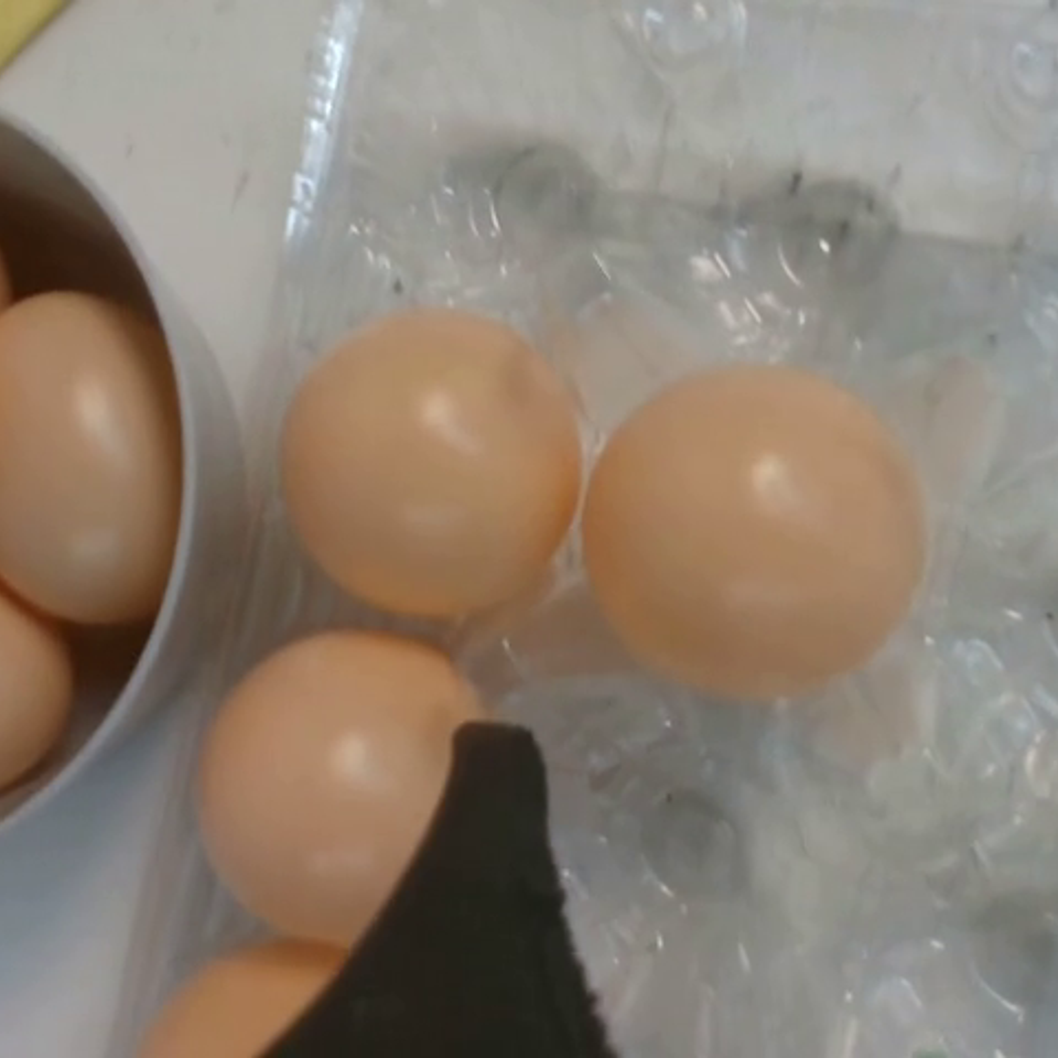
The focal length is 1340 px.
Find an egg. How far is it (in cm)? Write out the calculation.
Location: (333, 772)
Edge pixels: (254, 916), (386, 632)
Size in pixels = √((386 - 254)² + (916 - 632)²) = 313 px
Physical size ≈ 4.5 cm
Distance from the camera = focal length · physical size / size in pixels = 1340 · 4.5 / 313 = 19.3 cm
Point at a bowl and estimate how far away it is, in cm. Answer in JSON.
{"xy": [190, 532], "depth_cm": 18.7}
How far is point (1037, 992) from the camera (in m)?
0.197
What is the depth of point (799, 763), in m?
0.208
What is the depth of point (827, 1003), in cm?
20.5
